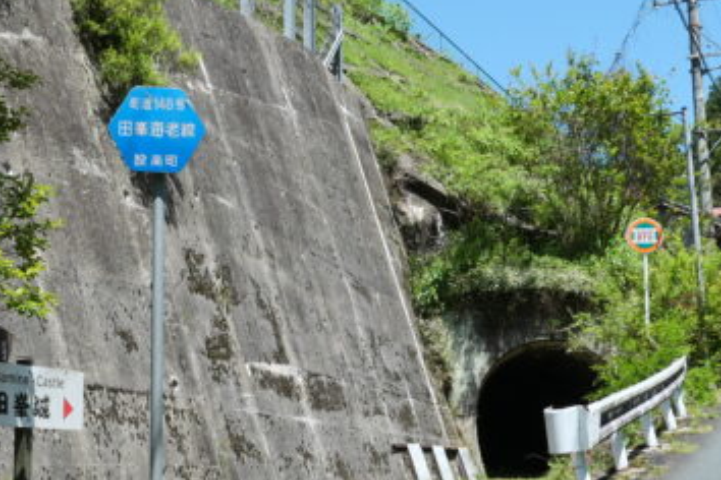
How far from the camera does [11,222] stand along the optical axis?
6408 millimetres

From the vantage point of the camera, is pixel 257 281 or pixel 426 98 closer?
pixel 257 281

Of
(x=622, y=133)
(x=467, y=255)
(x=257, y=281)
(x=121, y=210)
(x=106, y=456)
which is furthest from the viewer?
(x=622, y=133)

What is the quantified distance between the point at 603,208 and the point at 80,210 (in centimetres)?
1676

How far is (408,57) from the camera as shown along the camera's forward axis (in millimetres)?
39522

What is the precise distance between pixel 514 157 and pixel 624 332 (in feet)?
22.8

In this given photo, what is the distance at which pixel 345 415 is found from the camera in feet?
57.2

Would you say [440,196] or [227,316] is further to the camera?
[440,196]

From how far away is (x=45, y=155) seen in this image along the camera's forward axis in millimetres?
13182

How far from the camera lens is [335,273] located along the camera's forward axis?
1966cm

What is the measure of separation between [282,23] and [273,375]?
10.1m

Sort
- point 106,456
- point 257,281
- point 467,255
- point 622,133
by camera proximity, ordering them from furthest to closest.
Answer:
point 622,133
point 467,255
point 257,281
point 106,456

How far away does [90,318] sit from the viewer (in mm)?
12392

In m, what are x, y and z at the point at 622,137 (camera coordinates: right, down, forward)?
(6.42, -2.50, 28.58)

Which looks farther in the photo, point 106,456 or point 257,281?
point 257,281

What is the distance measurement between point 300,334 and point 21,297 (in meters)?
11.5

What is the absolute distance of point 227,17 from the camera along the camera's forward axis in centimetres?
2019

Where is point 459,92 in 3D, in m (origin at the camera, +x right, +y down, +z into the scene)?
(3.26, -4.90, 38.51)

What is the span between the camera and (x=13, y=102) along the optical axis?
42.3 ft

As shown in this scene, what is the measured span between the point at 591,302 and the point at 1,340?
19516 millimetres

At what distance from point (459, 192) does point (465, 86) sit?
16114 mm

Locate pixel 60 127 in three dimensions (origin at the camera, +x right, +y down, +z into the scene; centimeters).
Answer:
(-368, -138, 1369)

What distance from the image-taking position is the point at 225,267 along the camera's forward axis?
15.9 metres
